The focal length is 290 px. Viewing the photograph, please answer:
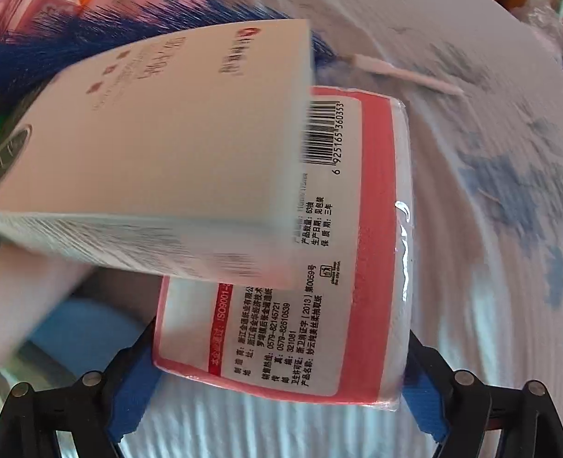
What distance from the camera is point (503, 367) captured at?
0.110 m

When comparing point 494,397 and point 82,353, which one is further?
point 82,353

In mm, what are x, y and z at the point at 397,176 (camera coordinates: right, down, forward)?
(39, -18, 90)

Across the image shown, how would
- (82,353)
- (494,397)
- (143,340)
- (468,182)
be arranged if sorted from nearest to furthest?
(494,397) → (143,340) → (82,353) → (468,182)

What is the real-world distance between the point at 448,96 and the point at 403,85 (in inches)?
1.46

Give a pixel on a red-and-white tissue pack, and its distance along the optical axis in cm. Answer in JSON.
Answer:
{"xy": [330, 257], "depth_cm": 8.5}

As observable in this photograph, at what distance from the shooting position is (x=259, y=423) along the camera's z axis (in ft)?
0.378

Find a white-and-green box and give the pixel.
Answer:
(154, 154)

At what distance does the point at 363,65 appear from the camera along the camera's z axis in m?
0.172

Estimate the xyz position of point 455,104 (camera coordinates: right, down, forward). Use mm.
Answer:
(124, -89, 163)

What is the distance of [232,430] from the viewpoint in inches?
4.51

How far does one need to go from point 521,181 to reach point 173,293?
21.4 centimetres

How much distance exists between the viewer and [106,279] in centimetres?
13.8

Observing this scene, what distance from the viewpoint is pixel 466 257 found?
0.131 metres

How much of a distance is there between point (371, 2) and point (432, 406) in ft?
1.042

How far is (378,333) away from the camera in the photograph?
0.077m

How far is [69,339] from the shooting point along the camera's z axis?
0.119 m

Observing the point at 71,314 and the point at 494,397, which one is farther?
the point at 71,314

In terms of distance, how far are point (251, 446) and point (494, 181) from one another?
8.13 inches
